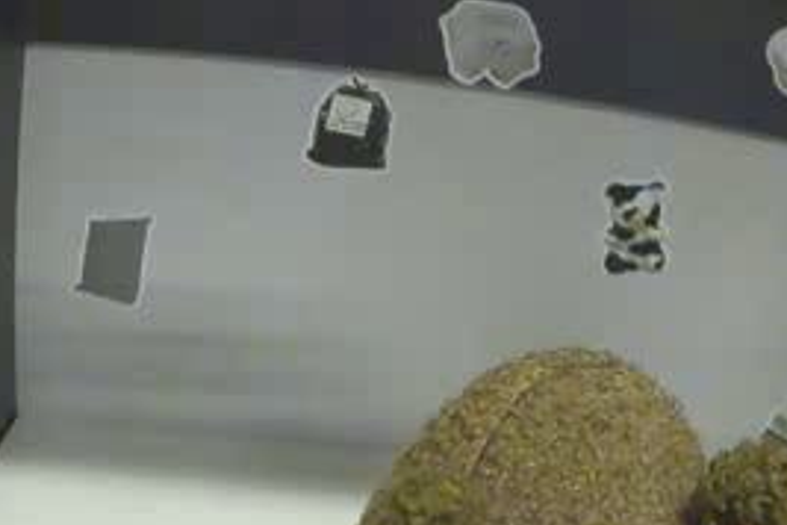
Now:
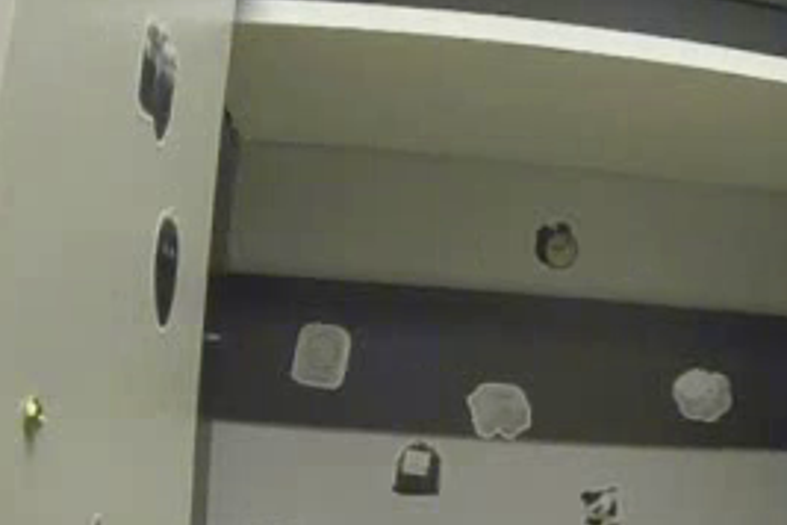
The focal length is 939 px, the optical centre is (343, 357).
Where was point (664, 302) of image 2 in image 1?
out of view
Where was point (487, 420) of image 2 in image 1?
[470, 56]
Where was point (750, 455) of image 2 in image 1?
out of view
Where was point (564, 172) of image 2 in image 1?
out of view
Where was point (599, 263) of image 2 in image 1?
out of view
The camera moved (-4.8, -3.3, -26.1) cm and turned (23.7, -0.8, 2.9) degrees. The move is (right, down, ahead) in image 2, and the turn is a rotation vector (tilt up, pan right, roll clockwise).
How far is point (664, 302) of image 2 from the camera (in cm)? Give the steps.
In image 1: out of view, so can't triangulate
Depth by eye ≈ 70.9 cm
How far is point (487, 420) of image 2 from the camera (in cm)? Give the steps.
In image 1: (470, 56)
Lens distortion: too large to triangulate
Depth by eye ≈ 69.8 cm
